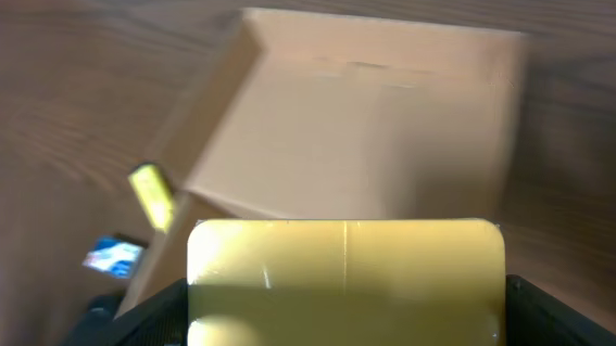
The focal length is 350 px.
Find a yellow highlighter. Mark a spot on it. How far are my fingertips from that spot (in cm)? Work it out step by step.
Where the fingertips would meet: pixel (342, 306), depth ≈ 9.5 cm
Yellow highlighter: pixel (154, 195), depth ≈ 35.8 cm
Forward = object depth − fingertip depth = 35.8 − 9.5 = 26.3 cm
Right of the fingertips ≈ -19.2 cm
Down from the fingertips ≈ -1.6 cm
Straight-line distance = √(forward² + right² + down²) = √(26.3² + (-19.2)² + (-1.6)²) = 32.6 cm
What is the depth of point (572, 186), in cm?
28.5
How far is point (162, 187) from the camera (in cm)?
36.6
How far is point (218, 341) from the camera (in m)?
0.086
